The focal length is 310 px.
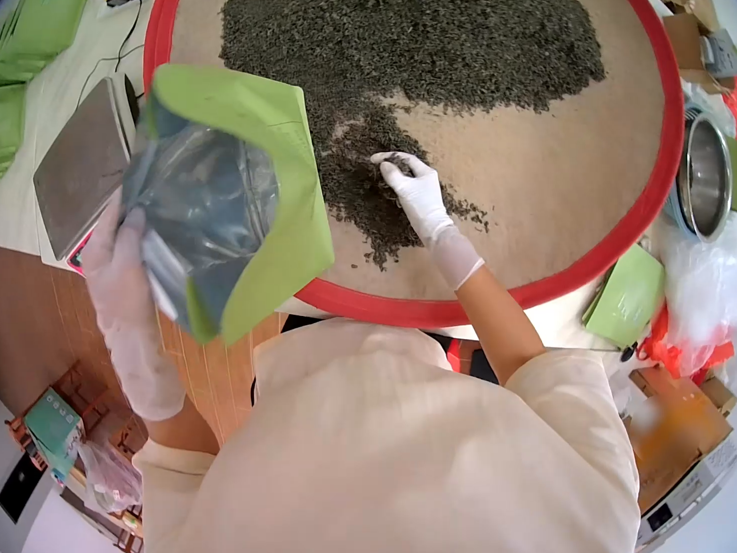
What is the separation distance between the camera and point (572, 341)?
1.907 ft

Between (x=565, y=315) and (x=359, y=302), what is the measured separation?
45.4 centimetres

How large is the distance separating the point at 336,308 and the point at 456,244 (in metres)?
0.20

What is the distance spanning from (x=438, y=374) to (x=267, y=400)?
169 millimetres

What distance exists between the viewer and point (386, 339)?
0.44 m

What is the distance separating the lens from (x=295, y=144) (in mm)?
251

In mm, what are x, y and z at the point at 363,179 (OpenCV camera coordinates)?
(-8, -150, 464)

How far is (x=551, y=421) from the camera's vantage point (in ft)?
0.68

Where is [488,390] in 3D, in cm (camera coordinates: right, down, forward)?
(10.6, 10.1, 24.5)

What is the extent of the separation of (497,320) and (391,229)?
231 millimetres

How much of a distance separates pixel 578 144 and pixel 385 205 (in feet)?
1.19

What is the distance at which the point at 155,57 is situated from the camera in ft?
0.85

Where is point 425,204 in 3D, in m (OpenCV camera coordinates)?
(0.074, -0.094, 0.389)

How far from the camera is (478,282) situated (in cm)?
35.8

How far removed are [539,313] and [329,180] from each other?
0.48 metres

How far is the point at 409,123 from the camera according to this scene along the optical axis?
1.476 feet

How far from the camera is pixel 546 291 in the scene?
0.45m

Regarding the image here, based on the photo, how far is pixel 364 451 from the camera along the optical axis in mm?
204
